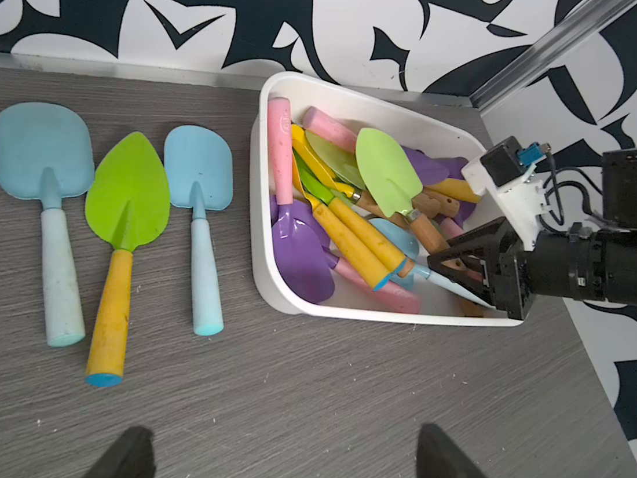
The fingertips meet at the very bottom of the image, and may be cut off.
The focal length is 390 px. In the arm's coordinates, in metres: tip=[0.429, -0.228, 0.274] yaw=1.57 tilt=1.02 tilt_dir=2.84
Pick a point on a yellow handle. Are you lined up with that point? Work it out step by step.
Yellow handle: pixel (112, 324)
Spot straight below the gripper: (131, 449)
Gap right in the image: about -0.032 m
Gap up in the image: about 0.079 m
Image right, in the arm's axes = (cos(yaw), sin(yaw)) = (cos(1.57), sin(1.57)) = (0.001, 1.000)
Image up, in the arm's axes = (-sin(yaw), cos(yaw)) = (-1.000, 0.001)
Move = gap right * image right + gap up * image up = -0.032 * (0.001, 1.000) + 0.079 * (-1.000, 0.001) = (-0.079, -0.032) m
Target = tip + move = (0.429, -0.228) + (-0.079, -0.032) = (0.350, -0.260) m
Distance to move = sqrt((-0.079)^2 + (-0.032)^2) = 0.085 m
Lined up (within 0.02 m)? 0.085 >= 0.02, so no
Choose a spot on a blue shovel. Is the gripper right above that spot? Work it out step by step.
Blue shovel: pixel (197, 152)
Spot straight below the gripper: (131, 449)
Gap right in the image: about 0.022 m
Gap up in the image: about 0.256 m
Image right, in the arm's axes = (cos(yaw), sin(yaw)) = (cos(1.57), sin(1.57)) = (0.001, 1.000)
Image up, in the arm's axes = (-sin(yaw), cos(yaw)) = (-1.000, 0.001)
Move = gap right * image right + gap up * image up = 0.022 * (0.001, 1.000) + 0.256 * (-1.000, 0.001) = (-0.256, 0.022) m
Target = tip + move = (0.429, -0.228) + (-0.256, 0.022) = (0.173, -0.206) m
Distance to move = sqrt((-0.256)^2 + 0.022^2) = 0.257 m
Lined up (within 0.02 m)? 0.257 >= 0.02, so no
